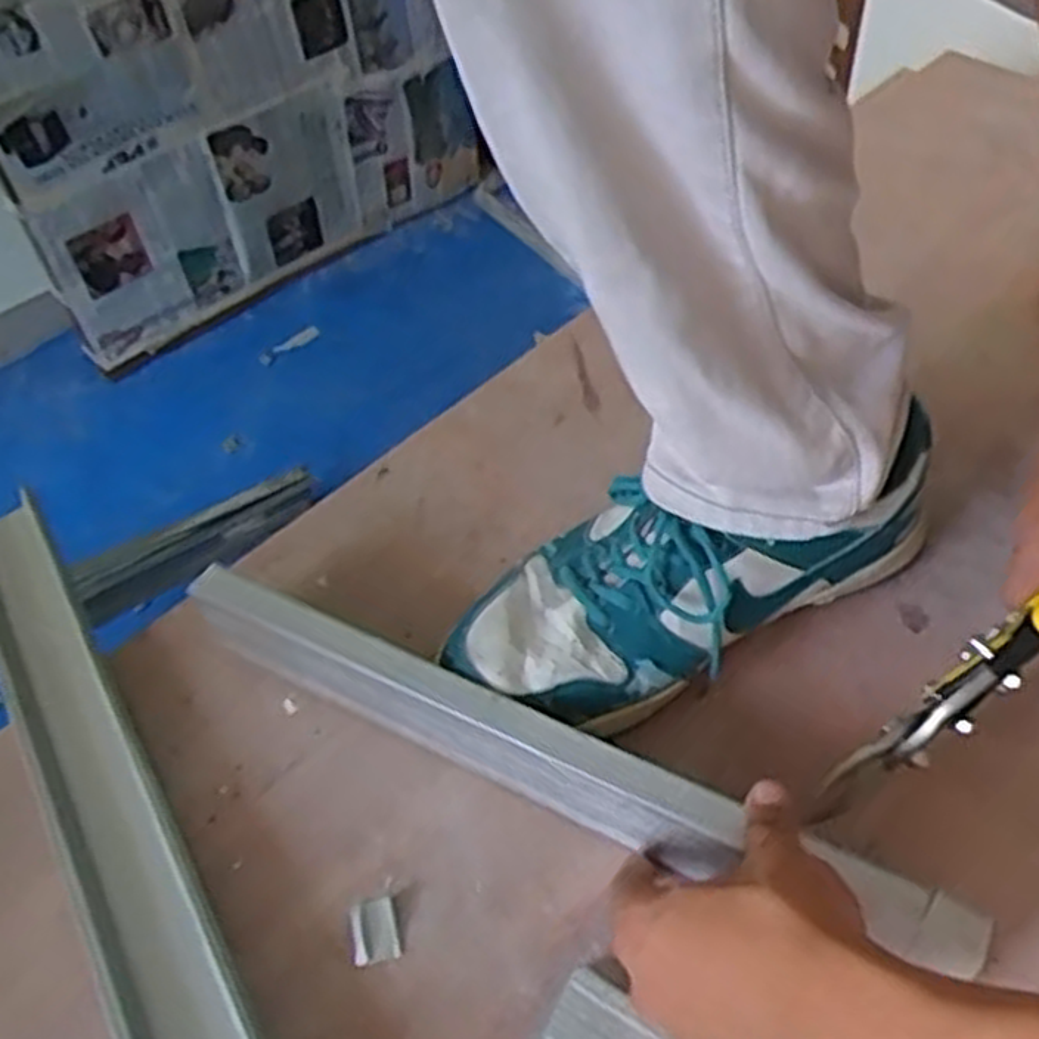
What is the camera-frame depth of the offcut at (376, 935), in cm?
45.5
